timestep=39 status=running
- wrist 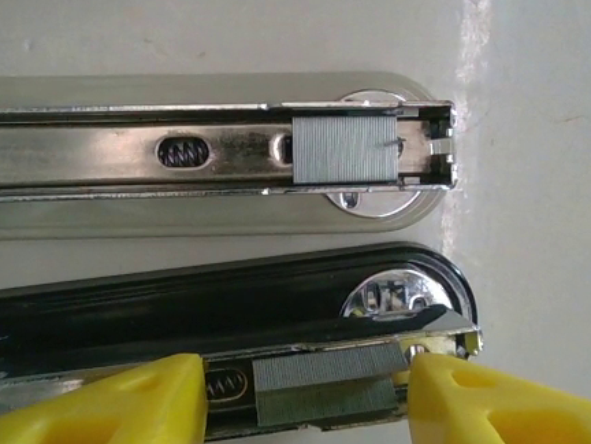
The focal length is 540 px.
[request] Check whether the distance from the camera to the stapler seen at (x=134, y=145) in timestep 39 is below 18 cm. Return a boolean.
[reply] true
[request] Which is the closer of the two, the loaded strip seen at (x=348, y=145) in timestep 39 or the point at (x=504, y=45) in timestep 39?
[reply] The closer one is the loaded strip seen at (x=348, y=145) in timestep 39.
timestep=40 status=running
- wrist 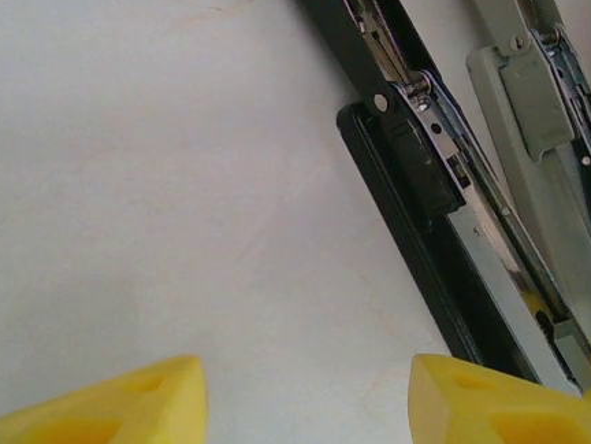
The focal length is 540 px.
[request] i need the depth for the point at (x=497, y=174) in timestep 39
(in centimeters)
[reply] Estimated at 13.3 cm.
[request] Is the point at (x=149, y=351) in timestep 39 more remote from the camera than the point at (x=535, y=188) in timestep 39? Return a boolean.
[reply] false
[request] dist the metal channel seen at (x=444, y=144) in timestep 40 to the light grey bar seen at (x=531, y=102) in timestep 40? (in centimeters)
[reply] Approximately 5.5 cm.
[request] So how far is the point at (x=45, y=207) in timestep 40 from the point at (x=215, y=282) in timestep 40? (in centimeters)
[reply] Around 5.3 cm.
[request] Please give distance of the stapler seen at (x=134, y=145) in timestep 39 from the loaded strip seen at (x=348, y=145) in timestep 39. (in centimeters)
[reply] It's about 3.7 cm.
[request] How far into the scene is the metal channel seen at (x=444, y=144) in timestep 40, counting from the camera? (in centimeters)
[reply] Its depth is about 16.9 cm.
